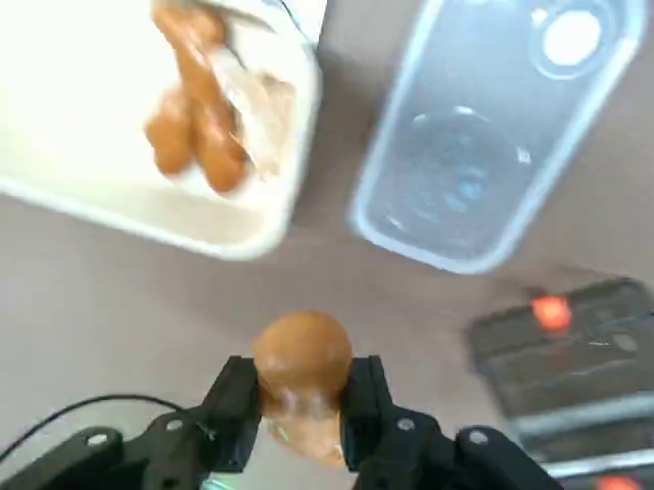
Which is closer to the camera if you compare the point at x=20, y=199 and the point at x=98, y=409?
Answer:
the point at x=20, y=199
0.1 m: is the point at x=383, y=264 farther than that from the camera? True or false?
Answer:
true
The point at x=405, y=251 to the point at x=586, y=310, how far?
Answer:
0.143 m
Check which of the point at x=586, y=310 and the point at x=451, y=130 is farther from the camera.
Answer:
the point at x=586, y=310
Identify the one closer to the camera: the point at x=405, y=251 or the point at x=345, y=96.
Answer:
the point at x=345, y=96
